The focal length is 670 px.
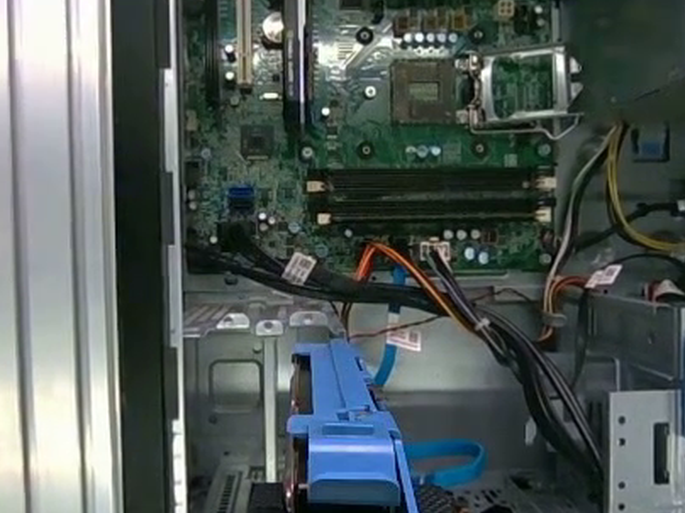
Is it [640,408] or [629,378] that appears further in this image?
[629,378]

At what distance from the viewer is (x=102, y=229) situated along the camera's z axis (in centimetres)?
45.0

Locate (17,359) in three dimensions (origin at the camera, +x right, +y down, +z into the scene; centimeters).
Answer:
(-22.4, 7.1, 44.9)

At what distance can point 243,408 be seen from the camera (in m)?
0.458

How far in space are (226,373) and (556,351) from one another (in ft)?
0.711

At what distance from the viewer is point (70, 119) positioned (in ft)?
1.469

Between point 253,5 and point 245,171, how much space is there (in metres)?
0.108

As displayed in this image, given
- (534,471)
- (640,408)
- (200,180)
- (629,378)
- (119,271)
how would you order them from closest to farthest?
(119,271) < (640,408) < (629,378) < (200,180) < (534,471)

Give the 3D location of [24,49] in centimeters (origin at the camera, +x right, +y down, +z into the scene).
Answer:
(-21.7, -14.2, 44.5)

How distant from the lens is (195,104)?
435 millimetres

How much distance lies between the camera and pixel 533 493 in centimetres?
45.6

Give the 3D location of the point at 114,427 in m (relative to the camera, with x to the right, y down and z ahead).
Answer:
(-0.158, 0.119, 0.455)

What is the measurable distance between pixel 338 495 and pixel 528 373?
10.77 inches

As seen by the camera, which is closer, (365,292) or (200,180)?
(365,292)

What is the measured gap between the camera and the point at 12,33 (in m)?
0.444

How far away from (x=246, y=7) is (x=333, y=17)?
0.187 ft

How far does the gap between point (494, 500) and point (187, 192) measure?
11.23 inches

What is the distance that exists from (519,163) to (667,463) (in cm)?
21.2

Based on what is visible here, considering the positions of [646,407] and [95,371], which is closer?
[646,407]

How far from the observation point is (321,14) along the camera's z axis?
0.443 metres

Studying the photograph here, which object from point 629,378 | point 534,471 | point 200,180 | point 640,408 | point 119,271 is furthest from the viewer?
point 534,471

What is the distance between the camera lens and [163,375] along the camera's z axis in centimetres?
28.5

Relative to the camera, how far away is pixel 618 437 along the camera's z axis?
1.022 ft
